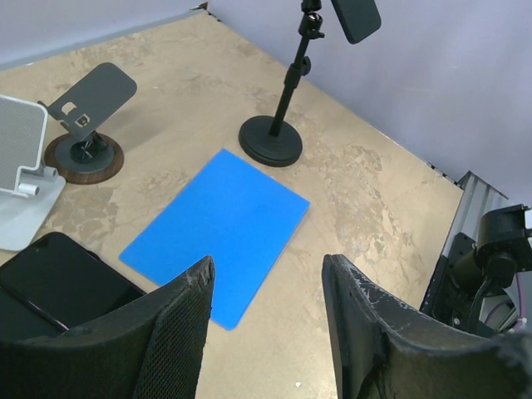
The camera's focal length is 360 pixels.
What is the fingertip distance to the white angled phone stand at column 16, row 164 in cm? Answer in a sentence.
=> The white angled phone stand lies roughly 35.9 cm from the fingertips.
